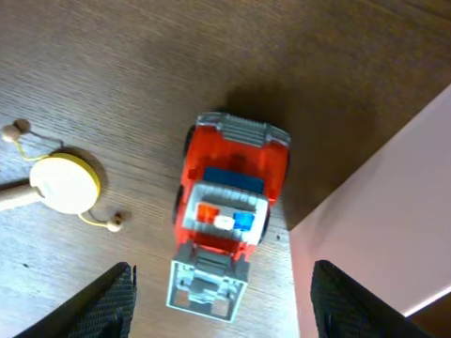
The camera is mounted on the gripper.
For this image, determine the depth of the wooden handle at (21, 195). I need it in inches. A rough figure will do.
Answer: 9
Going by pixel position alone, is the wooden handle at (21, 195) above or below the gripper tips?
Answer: above
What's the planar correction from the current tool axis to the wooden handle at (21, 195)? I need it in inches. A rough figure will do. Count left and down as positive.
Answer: [6, 2]
